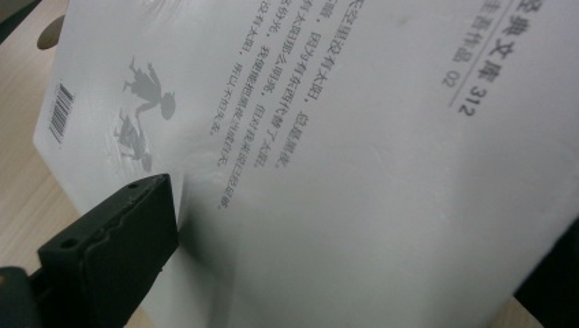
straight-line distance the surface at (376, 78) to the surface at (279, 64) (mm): 24
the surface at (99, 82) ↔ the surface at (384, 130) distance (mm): 120
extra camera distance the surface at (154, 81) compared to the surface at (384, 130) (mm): 31
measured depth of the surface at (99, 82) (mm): 125
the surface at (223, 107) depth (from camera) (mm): 83
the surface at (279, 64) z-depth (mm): 75
